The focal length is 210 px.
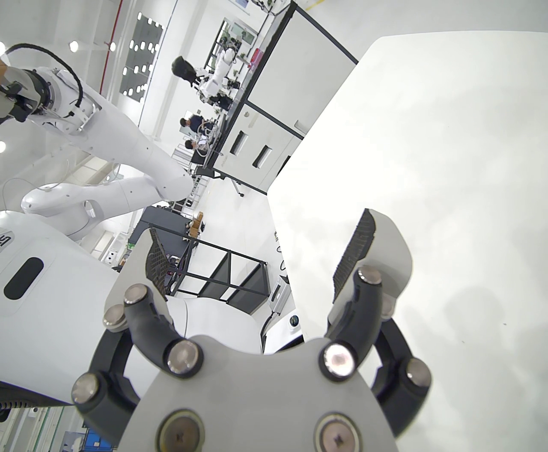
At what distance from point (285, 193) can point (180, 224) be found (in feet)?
14.77

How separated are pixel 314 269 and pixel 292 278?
73mm

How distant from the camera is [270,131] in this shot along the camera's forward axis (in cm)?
96.3

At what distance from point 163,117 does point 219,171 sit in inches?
246.37

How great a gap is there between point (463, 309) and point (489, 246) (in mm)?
78

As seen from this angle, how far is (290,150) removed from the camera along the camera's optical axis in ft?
3.40

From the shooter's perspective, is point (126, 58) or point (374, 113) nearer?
point (374, 113)

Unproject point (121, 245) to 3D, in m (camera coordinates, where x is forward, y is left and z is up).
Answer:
(4.703, 3.539, -0.748)

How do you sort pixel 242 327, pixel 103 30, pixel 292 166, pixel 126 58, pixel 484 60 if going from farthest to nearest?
pixel 126 58 > pixel 103 30 > pixel 292 166 > pixel 242 327 > pixel 484 60

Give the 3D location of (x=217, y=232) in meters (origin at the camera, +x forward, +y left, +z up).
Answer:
(3.779, 0.988, -0.340)

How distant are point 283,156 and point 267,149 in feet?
0.29

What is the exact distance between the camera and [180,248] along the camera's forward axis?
2.97 m

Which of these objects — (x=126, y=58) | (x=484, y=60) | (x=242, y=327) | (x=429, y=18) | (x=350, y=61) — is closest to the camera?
(x=484, y=60)

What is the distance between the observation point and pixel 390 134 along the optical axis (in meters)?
0.41

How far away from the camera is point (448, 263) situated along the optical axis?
248mm

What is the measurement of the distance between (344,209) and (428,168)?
0.17 meters

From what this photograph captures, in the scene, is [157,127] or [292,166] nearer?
[292,166]

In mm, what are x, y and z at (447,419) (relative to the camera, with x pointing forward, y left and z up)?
(184, -185, -217)

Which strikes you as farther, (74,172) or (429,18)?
(74,172)

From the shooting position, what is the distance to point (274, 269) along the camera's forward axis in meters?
1.86

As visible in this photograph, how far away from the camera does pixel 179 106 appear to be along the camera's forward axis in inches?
229.55

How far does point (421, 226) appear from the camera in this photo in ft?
0.96

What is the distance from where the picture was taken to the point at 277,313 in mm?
1537
